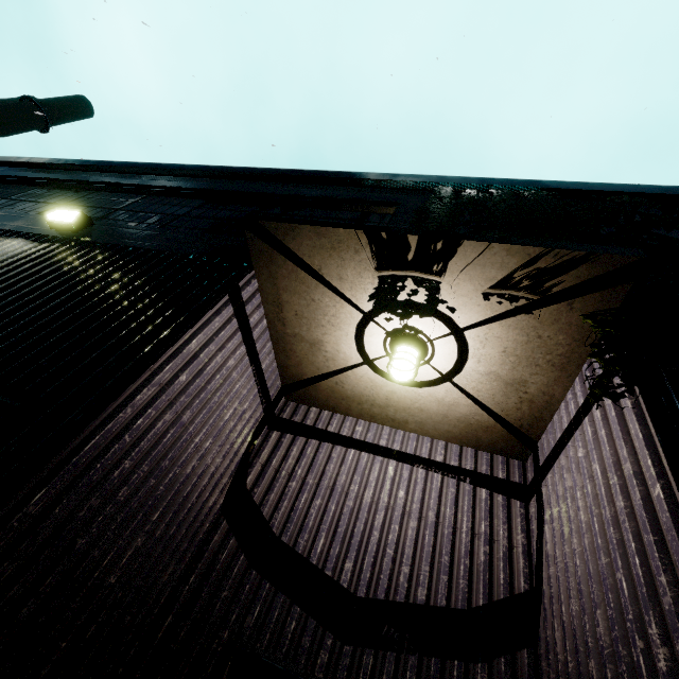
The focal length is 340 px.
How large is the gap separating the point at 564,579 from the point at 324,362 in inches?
107

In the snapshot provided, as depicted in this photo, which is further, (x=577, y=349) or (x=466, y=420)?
(x=466, y=420)

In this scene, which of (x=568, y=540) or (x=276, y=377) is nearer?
(x=568, y=540)

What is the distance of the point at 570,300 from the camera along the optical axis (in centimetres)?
250

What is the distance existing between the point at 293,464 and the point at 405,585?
63.8 inches

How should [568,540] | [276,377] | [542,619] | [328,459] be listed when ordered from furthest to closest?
[276,377] → [328,459] → [542,619] → [568,540]

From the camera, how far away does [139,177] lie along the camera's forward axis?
6137 mm

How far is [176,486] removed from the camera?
9.30 ft

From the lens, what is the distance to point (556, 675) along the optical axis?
90.3 inches

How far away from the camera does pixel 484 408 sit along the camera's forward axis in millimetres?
3484

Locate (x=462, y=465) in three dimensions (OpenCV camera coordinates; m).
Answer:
(1.37, 1.41, 3.80)

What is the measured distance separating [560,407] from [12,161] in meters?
10.8

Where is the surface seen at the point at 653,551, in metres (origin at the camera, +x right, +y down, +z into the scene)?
(1.51, 1.02, 1.63)

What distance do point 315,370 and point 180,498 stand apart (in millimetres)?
1831

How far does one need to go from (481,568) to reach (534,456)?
1.24 meters

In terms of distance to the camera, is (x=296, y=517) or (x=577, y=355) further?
(x=296, y=517)

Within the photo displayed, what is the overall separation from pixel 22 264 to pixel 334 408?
12.6 feet

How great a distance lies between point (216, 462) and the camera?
11.0 ft

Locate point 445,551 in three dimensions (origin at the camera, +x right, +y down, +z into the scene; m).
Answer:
(0.99, 1.98, 3.17)

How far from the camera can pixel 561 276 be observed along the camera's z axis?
7.91 ft

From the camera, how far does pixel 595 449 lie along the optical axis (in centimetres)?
235

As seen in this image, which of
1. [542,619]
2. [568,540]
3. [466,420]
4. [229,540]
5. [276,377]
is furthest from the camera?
[276,377]

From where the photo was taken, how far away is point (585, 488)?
7.84 feet
